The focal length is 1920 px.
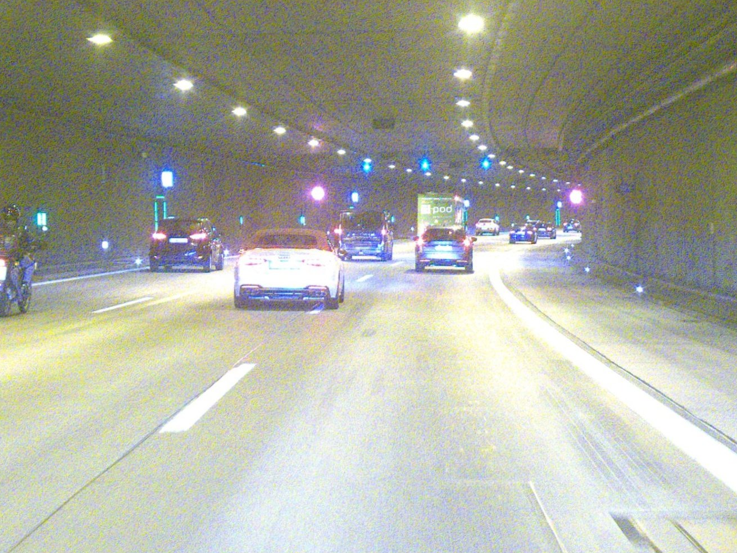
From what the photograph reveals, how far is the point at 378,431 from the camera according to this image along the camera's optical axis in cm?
1391

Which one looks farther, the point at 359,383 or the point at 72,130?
the point at 72,130

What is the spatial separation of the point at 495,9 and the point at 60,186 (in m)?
22.8

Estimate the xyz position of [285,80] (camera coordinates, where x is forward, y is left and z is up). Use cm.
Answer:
(4849, 209, 490)

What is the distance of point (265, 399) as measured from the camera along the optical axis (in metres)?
16.3

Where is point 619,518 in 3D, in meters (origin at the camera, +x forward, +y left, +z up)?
(9.99, -1.31, -1.25)

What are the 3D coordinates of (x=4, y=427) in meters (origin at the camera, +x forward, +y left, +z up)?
(14.08, 2.64, -1.09)

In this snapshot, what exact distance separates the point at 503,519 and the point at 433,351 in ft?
41.4

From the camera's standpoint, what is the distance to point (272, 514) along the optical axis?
9.99 metres

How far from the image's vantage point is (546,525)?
9755mm

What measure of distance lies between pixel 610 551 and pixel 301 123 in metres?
59.2

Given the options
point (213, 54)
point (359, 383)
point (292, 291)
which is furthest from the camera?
point (213, 54)

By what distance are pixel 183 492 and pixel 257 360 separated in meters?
10.1

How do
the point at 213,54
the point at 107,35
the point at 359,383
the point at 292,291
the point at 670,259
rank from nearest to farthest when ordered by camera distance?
the point at 359,383
the point at 292,291
the point at 107,35
the point at 213,54
the point at 670,259

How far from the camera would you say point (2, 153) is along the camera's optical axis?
153ft

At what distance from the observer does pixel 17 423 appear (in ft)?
47.2

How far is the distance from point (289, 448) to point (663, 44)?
26.8 m

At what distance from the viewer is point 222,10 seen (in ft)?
106

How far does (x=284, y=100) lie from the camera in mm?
56720

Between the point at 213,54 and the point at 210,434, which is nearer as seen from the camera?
the point at 210,434

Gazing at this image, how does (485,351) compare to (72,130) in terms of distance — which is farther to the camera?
(72,130)

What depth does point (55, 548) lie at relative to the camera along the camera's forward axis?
898 cm

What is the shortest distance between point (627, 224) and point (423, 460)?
4963cm
